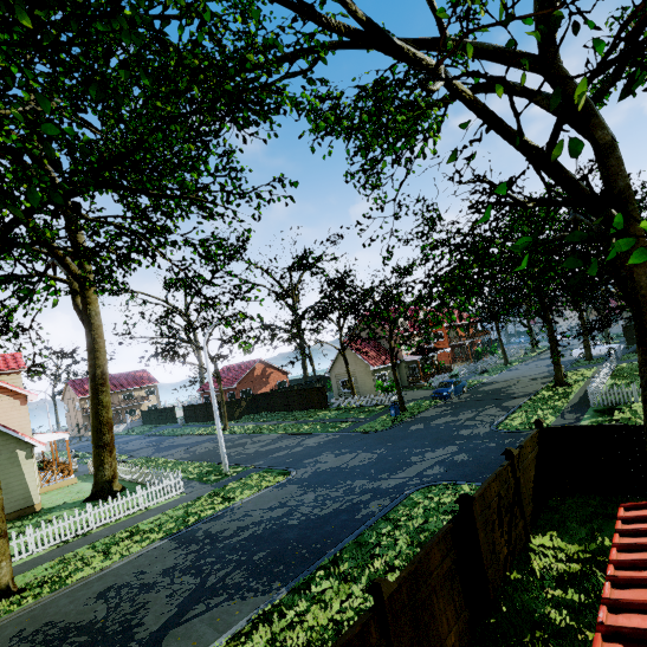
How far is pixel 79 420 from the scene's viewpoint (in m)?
66.5

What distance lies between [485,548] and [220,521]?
1082 centimetres

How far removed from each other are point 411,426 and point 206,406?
106 feet

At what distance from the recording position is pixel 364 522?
39.0 feet

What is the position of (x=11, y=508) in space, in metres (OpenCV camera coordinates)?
(-16.19, 9.68, 20.19)

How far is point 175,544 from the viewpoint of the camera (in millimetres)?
13209

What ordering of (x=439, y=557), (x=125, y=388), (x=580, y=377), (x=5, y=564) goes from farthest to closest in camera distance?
(x=125, y=388) > (x=580, y=377) > (x=5, y=564) > (x=439, y=557)

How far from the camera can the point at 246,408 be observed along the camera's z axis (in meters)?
45.7

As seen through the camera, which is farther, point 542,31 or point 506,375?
point 506,375

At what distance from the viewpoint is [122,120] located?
13.4 m

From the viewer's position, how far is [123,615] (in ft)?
31.2

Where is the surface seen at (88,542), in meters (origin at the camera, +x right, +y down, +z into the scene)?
(-9.11, 8.56, 14.86)

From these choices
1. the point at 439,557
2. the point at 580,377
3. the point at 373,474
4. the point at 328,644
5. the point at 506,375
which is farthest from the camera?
the point at 506,375

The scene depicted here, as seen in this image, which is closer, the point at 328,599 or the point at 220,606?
the point at 328,599

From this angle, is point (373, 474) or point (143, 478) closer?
point (373, 474)

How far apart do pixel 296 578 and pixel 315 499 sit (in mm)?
5199

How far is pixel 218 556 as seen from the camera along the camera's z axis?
1163cm

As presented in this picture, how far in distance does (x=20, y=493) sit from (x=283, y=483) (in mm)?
14519

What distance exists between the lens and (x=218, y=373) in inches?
1577

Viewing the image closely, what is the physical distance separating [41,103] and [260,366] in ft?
185

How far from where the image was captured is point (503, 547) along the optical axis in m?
7.67

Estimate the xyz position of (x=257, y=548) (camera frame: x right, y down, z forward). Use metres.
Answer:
(-2.04, 7.05, 11.64)

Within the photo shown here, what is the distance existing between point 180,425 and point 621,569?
5483 centimetres
